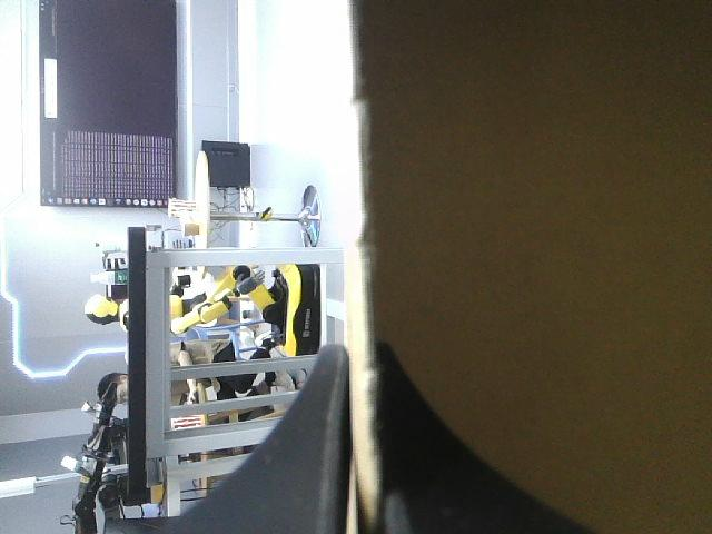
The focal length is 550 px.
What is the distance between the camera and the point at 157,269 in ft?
5.351

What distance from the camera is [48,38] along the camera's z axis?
16.238 ft

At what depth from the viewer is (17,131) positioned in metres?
4.859

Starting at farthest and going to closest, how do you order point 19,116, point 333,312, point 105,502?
point 19,116
point 333,312
point 105,502

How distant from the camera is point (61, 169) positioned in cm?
497.2

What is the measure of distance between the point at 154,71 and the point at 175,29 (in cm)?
45.8

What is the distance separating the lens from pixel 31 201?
4.876 meters

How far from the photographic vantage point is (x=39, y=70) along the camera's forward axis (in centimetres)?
492.0

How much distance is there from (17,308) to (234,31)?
10.589ft

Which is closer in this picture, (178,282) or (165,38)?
(178,282)

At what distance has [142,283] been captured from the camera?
1.575 meters

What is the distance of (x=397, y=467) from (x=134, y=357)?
1673mm

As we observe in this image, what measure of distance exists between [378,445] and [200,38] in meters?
5.763

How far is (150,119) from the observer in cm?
520.6

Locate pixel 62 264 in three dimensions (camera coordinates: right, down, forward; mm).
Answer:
(-2572, 219, 4945)

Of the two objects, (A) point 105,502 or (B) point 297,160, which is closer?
(A) point 105,502

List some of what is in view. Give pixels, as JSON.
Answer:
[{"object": "board", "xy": [533, 223]}]

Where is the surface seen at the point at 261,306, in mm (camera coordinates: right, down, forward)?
(-579, 432, 3549)
